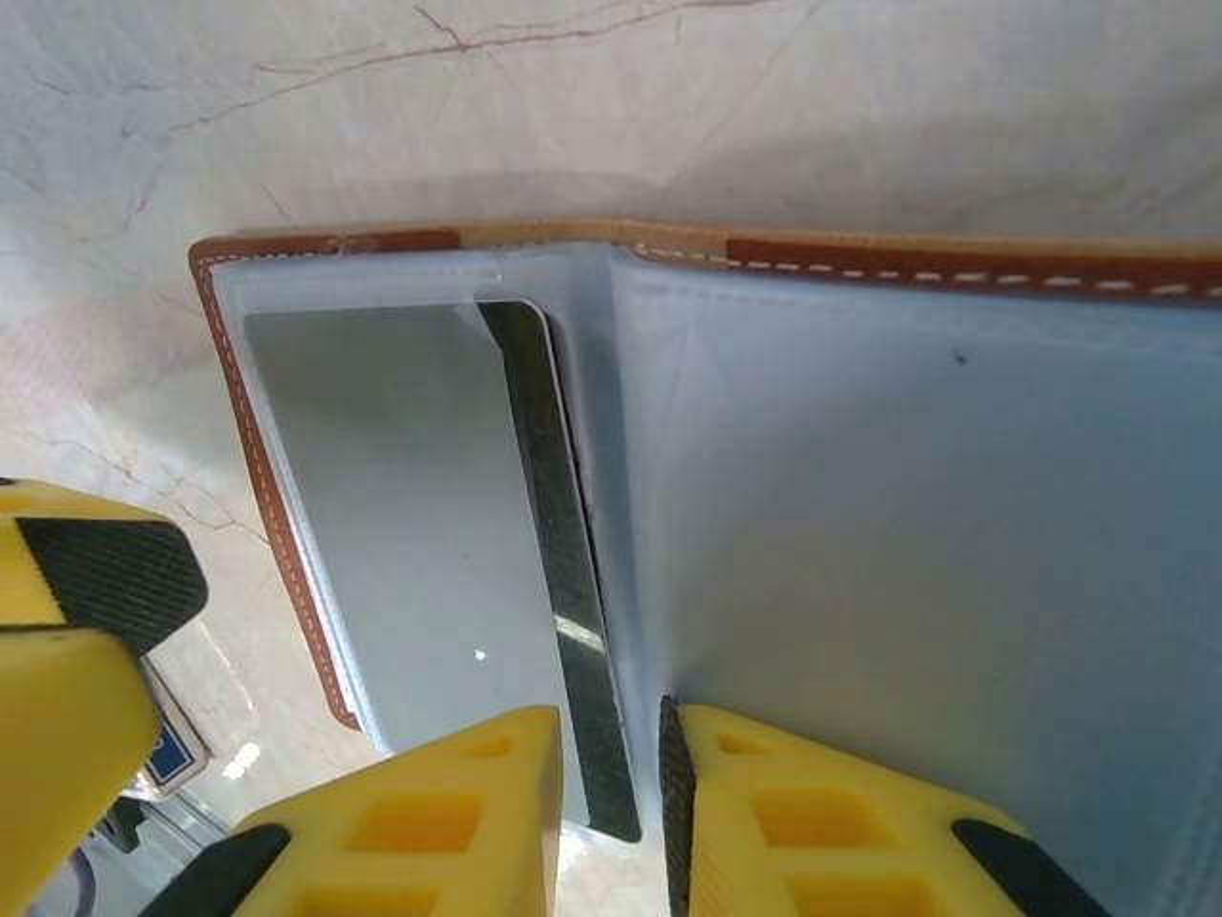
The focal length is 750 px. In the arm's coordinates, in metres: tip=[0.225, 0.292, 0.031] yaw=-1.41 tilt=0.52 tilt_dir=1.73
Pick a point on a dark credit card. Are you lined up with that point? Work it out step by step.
Dark credit card: at (564, 554)
Spot straight below the gripper: (646, 698)
Gap right in the image ~ -0.011 m
Gap up in the image ~ 0.019 m
Image right, in the arm's axes = (cos(yaw), sin(yaw)) = (cos(-1.41), sin(-1.41)) = (0.160, -0.987)
Image up, in the arm's axes = (-sin(yaw), cos(yaw)) = (0.987, 0.160)
Move = gap right * image right + gap up * image up = -0.011 * (0.160, -0.987) + 0.019 * (0.987, 0.160) = (0.017, 0.014) m
Target = tip + move = (0.225, 0.292) + (0.017, 0.014) = (0.242, 0.306) m
Distance to move = sqrt(0.017**2 + 0.014**2) = 0.022 m
Lined up (within 0.02 m)? 0.022 >= 0.02, so no
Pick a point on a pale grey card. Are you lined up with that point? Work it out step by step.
Pale grey card: at (411, 516)
Spot straight below the gripper: (646, 698)
Gap right in the image ~ -0.038 m
Gap up in the image ~ 0.017 m
Image right, in the arm's axes = (cos(yaw), sin(yaw)) = (cos(-1.41), sin(-1.41)) = (0.160, -0.987)
Image up, in the arm's axes = (-sin(yaw), cos(yaw)) = (0.987, 0.160)
Move = gap right * image right + gap up * image up = -0.038 * (0.160, -0.987) + 0.017 * (0.987, 0.160) = (0.011, 0.040) m
Target = tip + move = (0.225, 0.292) + (0.011, 0.040) = (0.236, 0.332) m
Distance to move = sqrt(0.011**2 + 0.040**2) = 0.041 m
Lined up (within 0.02 m)? 0.041 >= 0.02, so no
